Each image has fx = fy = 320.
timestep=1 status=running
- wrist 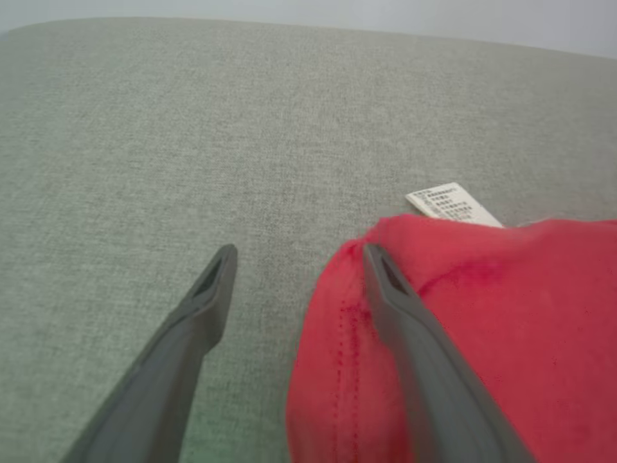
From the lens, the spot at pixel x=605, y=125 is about nineteen centimetres away.
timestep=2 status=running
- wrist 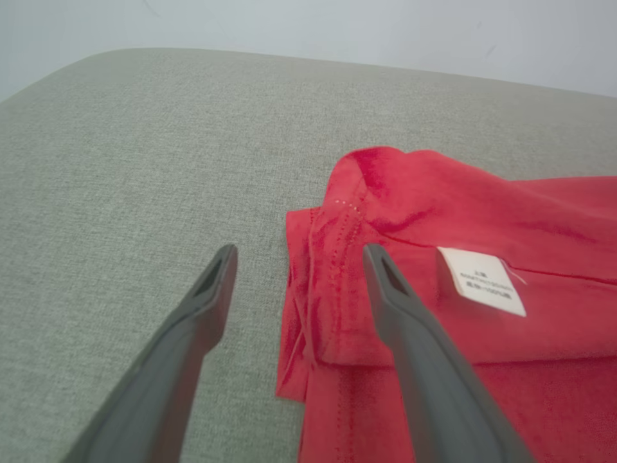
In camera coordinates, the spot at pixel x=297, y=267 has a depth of fourteen centimetres.
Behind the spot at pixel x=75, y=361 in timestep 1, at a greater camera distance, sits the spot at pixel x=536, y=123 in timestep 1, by nine centimetres.
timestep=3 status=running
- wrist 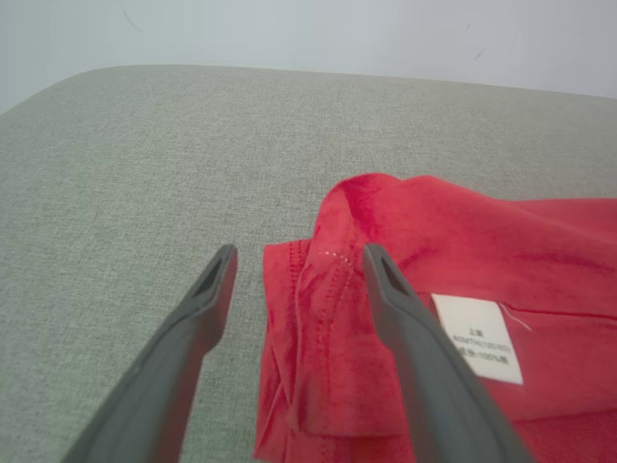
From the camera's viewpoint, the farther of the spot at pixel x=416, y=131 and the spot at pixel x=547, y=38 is the spot at pixel x=547, y=38.
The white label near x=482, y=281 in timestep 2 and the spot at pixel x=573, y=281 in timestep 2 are five centimetres apart.
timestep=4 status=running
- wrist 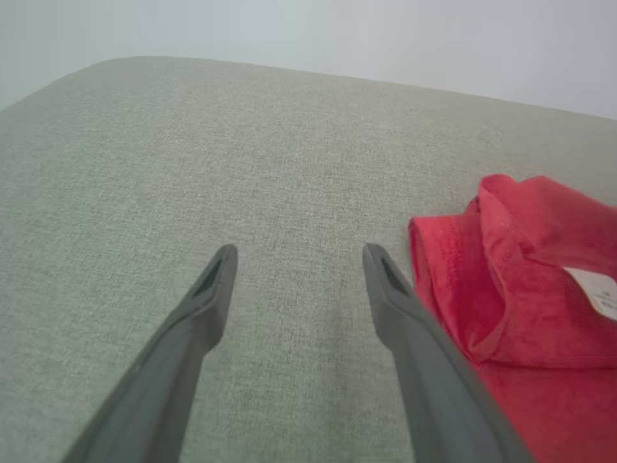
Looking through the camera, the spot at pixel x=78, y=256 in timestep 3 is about sixteen centimetres away.
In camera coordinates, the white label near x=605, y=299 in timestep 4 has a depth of fourteen centimetres.
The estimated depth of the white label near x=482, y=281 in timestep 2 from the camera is thirteen centimetres.
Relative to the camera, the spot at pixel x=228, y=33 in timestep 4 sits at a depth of fifty-seven centimetres.
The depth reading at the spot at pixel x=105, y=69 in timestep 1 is twenty centimetres.
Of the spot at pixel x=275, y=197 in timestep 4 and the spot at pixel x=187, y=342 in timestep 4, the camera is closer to the spot at pixel x=187, y=342 in timestep 4.
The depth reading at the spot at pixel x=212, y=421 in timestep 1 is nine centimetres.
